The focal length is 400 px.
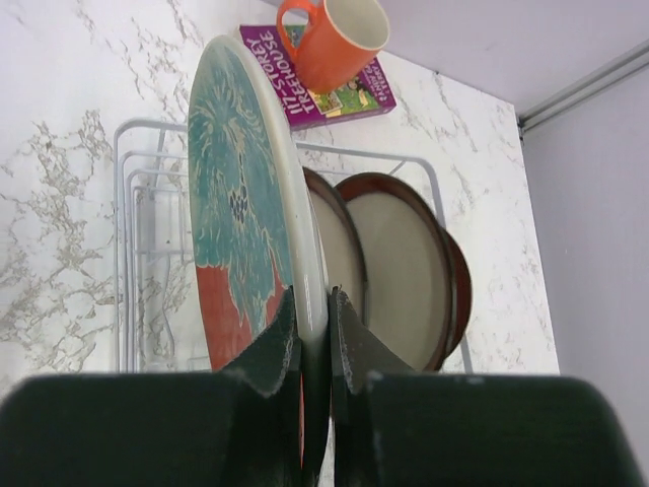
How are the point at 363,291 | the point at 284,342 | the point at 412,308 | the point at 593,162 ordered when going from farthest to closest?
1. the point at 593,162
2. the point at 412,308
3. the point at 363,291
4. the point at 284,342

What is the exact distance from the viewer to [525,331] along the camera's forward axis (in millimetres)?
601

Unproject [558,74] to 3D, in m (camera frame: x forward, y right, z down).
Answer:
(0.673, 0.404, -0.291)

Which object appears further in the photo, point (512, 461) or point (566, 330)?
point (566, 330)

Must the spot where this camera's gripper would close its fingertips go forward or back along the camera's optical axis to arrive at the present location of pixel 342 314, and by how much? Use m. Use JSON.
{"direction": "back", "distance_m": 0.034}

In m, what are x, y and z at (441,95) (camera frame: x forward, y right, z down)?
(0.651, 0.196, -0.245)

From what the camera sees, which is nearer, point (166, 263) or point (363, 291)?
point (363, 291)

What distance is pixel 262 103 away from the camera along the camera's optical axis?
119 mm

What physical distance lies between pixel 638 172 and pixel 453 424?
0.765 metres

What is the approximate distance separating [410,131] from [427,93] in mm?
92

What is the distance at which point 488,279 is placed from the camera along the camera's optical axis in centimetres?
59.2

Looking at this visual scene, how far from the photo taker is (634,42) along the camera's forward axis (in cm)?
60.5

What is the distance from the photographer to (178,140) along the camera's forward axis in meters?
0.419

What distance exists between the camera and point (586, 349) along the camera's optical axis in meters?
0.652

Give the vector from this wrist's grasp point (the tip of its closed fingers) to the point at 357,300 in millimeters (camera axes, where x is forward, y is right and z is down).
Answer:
(97, 23, 14)

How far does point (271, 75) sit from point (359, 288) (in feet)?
1.075

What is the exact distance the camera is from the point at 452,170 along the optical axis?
616 millimetres

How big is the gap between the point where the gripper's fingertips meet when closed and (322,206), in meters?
0.118

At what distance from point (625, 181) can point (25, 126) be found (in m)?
0.801

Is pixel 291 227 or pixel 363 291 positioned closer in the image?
pixel 291 227

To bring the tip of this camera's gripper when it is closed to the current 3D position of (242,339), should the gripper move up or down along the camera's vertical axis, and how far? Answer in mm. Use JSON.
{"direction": "down", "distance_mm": 36}

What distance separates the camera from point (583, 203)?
0.681 metres

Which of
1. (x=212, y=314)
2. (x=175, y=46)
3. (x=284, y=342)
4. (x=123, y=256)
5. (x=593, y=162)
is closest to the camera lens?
(x=284, y=342)

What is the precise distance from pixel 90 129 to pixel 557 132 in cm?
75.8

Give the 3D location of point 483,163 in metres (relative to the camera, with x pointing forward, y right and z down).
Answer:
(0.657, 0.267, -0.134)

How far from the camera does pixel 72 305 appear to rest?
337 mm

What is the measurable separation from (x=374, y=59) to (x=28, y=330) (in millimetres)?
514
